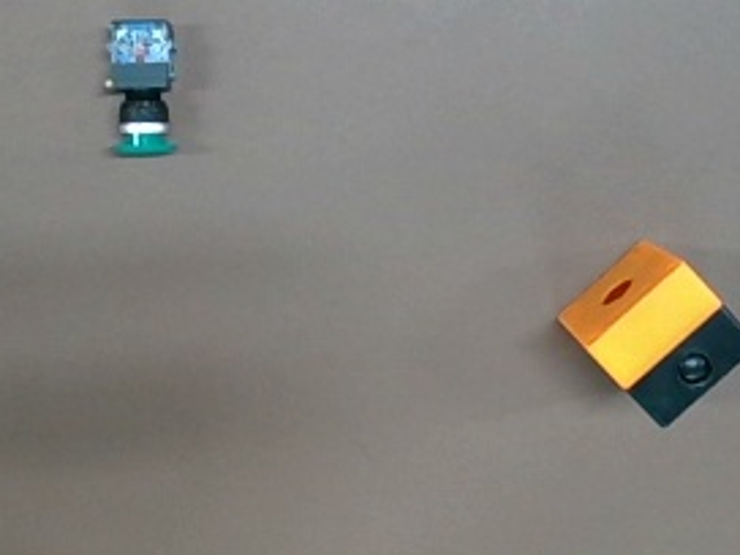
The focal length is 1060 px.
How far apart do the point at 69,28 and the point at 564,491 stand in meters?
0.424

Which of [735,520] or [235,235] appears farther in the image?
[735,520]

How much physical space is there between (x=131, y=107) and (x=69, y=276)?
11.8cm

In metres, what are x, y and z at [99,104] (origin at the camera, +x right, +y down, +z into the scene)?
(-0.165, -0.105, 0.625)

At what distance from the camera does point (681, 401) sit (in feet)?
1.978

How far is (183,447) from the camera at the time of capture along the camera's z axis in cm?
67.5

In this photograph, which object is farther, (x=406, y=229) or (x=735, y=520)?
(x=735, y=520)

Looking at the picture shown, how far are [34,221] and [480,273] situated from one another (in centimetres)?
27.8

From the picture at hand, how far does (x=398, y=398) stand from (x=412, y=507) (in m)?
0.073

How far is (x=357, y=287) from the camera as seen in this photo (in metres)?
0.658

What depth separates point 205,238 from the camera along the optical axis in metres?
0.646

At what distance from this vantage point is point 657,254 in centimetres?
62.4

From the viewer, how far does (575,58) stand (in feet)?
2.083

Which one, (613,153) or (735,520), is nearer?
(613,153)

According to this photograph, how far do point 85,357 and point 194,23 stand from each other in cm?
22.0

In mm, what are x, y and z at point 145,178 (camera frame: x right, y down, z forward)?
(-138, -61, 636)

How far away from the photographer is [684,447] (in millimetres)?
691

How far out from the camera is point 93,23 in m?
0.615

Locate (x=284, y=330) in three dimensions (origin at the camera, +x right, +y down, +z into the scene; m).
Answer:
(-0.055, 0.032, 0.661)

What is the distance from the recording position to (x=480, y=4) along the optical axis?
24.61 inches

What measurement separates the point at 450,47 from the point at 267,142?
0.124 metres
